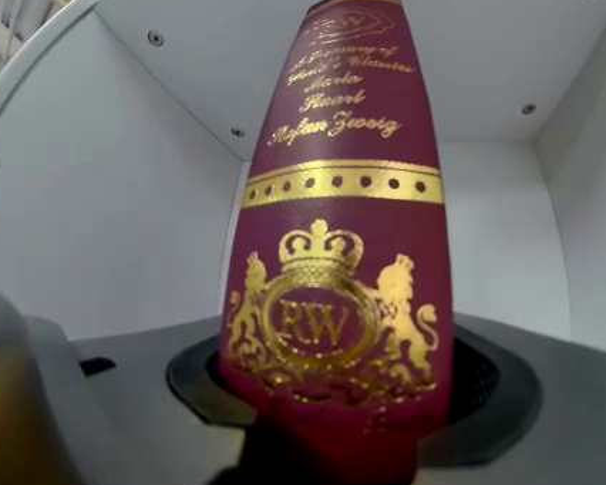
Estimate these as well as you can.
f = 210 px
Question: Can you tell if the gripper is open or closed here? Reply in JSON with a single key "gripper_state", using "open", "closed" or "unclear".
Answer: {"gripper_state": "unclear"}

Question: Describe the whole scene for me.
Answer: A deep red object with gold lettering and a gold crest stands upright close to the camera. Around it are plain white panels with a few screws, like the inside of a cabinet or shelf. Dark grey and black parts fill the bottom of the view.

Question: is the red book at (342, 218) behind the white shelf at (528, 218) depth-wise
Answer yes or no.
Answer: no

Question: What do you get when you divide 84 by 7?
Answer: Dividing 84 by 7 gives 12.

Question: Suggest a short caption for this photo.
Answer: Ornate maroon book with gold lettering

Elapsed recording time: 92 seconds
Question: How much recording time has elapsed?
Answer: 92 seconds

